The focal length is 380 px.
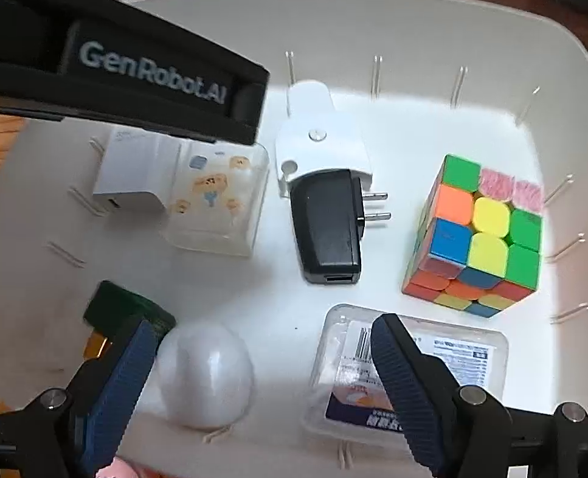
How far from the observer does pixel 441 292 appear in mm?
167

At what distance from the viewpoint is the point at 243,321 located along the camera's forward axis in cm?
18.9

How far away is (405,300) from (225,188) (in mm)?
109

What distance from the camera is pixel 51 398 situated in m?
0.067

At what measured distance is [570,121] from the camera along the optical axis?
0.167m

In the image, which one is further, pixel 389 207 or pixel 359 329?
pixel 389 207

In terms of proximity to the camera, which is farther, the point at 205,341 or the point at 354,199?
the point at 354,199

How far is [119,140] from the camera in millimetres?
211

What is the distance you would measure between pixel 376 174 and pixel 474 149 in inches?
2.80

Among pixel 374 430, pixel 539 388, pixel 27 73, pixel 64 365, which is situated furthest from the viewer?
pixel 64 365

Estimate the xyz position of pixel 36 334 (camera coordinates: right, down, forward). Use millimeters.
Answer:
(-143, 56, 170)

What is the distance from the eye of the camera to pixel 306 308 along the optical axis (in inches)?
7.48

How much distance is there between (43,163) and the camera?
0.549 feet

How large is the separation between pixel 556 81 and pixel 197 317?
254mm

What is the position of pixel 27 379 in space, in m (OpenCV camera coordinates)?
(-0.129, 0.071, 0.141)

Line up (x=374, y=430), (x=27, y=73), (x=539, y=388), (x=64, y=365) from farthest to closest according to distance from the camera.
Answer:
(x=64, y=365) → (x=539, y=388) → (x=374, y=430) → (x=27, y=73)

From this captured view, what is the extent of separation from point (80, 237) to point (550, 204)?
29.1 cm

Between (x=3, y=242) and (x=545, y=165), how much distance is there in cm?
31.3

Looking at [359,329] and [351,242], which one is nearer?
[359,329]

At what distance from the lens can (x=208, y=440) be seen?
5.58 inches

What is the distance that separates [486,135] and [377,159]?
0.082 meters

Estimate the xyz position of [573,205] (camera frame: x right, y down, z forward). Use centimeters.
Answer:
(15.7, -1.7, 16.7)

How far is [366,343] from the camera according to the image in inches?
5.85
